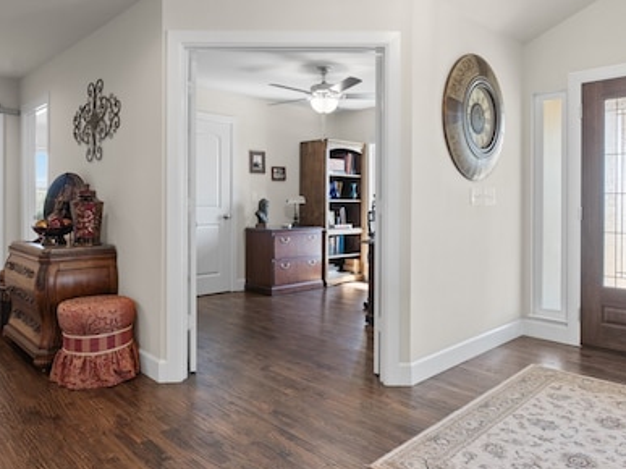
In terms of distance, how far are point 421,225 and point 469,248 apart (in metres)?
0.68

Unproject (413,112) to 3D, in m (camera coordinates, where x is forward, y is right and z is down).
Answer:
(3.02, 0.62, -0.75)

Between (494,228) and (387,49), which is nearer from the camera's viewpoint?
(387,49)

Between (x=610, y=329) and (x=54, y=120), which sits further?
(x=54, y=120)

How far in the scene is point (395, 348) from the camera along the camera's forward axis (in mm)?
3072

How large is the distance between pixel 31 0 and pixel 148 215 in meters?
1.63

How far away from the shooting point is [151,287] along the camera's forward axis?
3.19 m

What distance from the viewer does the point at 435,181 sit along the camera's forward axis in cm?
323

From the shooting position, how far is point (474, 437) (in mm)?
2390

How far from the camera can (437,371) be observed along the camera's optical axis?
328 cm

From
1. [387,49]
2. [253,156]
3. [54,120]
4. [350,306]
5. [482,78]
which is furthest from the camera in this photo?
[253,156]

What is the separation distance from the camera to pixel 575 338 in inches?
157

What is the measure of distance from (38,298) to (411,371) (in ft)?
8.12

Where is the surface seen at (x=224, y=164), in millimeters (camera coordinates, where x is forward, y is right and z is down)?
(6258, -1130, -896)

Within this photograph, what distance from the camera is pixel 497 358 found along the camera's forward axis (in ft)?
11.9

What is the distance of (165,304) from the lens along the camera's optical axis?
3.08 metres

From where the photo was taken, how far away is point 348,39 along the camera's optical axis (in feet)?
9.78

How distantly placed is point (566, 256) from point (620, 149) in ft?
2.96

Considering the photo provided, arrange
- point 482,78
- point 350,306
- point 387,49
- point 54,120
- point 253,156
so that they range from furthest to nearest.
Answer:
point 253,156
point 350,306
point 54,120
point 482,78
point 387,49

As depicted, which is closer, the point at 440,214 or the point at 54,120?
the point at 440,214

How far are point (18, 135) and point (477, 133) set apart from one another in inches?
193

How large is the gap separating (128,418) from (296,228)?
13.1 feet

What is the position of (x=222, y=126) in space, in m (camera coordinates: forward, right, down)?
(6.20, -1.14, -1.36)
